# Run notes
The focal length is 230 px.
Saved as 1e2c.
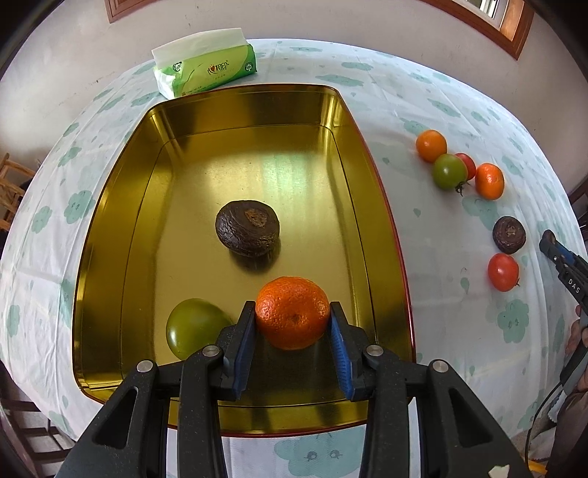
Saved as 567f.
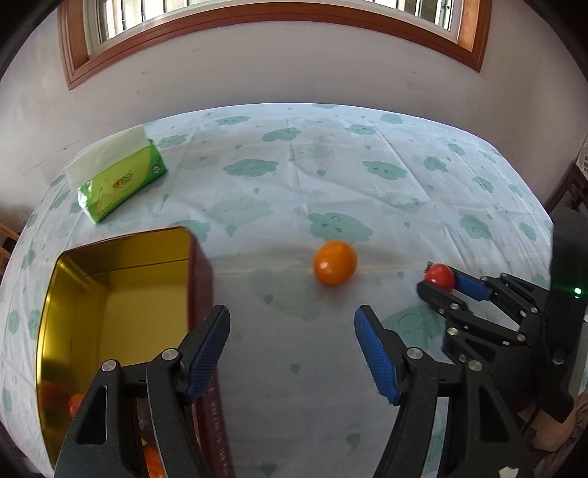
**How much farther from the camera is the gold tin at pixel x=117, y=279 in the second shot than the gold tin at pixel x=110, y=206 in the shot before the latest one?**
6.4 centimeters

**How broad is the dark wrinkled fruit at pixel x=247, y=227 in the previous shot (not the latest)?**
roughly 3.9 centimeters

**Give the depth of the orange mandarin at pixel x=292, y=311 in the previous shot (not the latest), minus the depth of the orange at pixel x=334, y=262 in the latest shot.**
-7.1 centimeters

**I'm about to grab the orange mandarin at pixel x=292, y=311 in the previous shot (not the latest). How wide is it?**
roughly 3.5 centimeters

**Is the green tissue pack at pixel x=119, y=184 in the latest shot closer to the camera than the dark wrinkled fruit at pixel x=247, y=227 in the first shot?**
no

